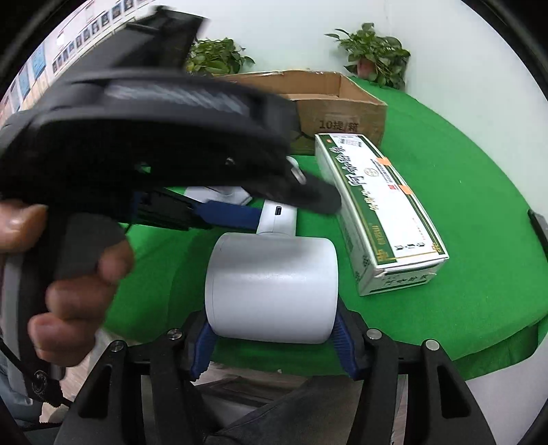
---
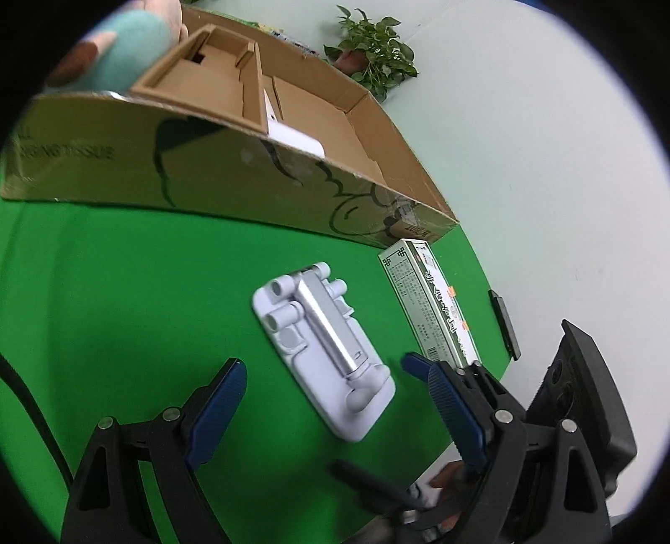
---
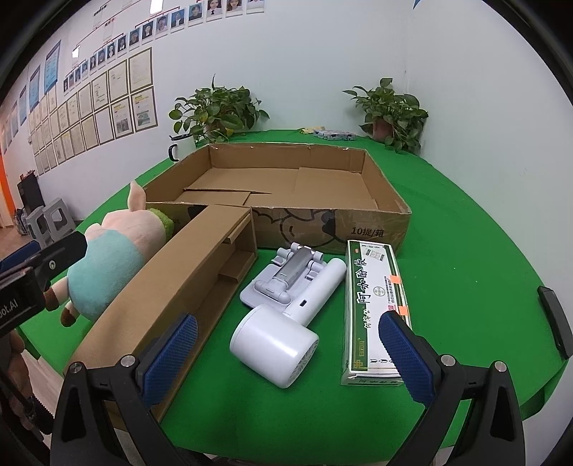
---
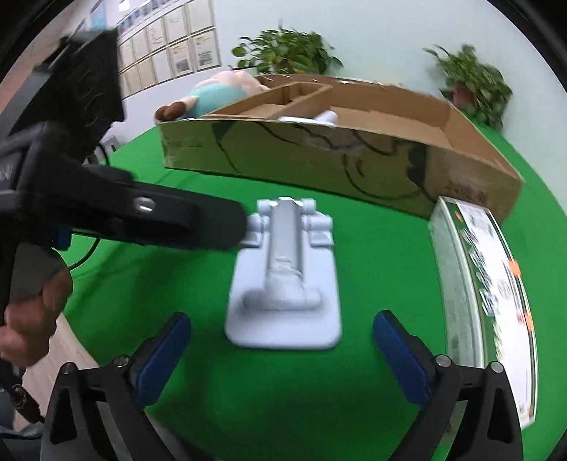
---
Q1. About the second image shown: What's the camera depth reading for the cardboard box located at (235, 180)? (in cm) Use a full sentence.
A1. The camera sees the cardboard box located at (235, 180) at a depth of 13.1 cm.

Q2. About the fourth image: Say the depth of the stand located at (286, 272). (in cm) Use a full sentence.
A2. The stand located at (286, 272) lies at roughly 12.7 cm from the camera.

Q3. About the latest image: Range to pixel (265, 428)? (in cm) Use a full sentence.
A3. Relative to the camera, pixel (265, 428) sits at a depth of 8.0 cm.

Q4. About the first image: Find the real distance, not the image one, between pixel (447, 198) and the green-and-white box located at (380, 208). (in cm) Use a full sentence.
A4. A string stretched from pixel (447, 198) to the green-and-white box located at (380, 208) would measure 15.1 cm.

